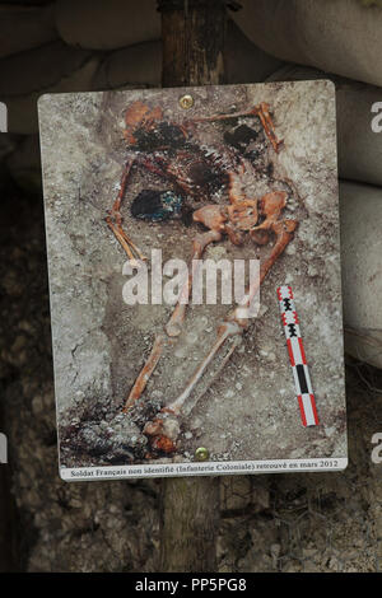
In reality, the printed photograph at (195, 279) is thirty centimetres wide.
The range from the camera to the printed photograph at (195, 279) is one hundred sixteen centimetres.
